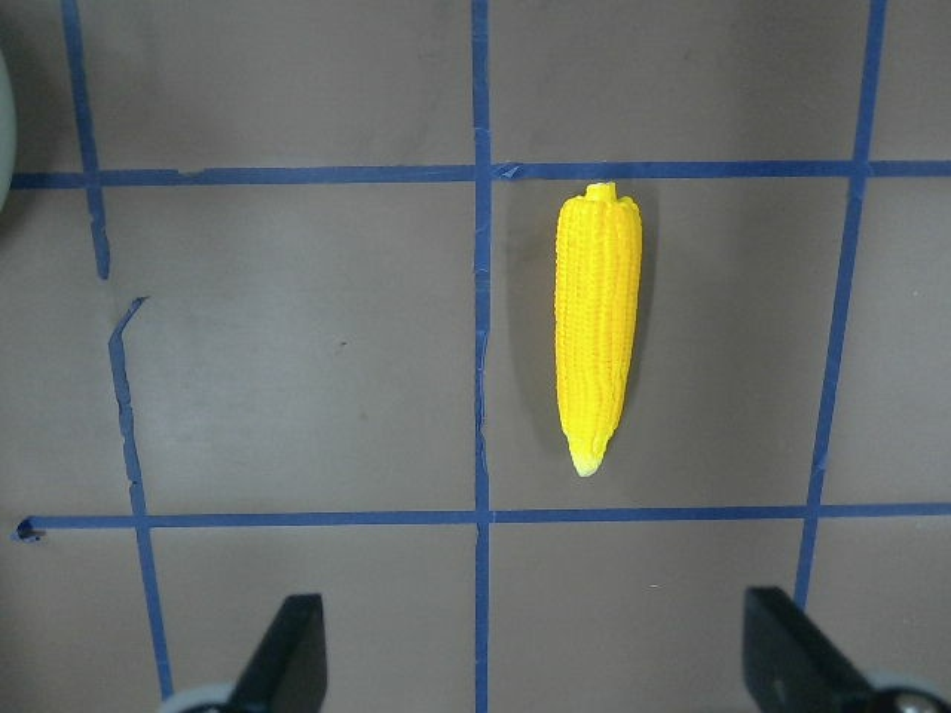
- Wider than 9 cm? I mean the corn.
- No.
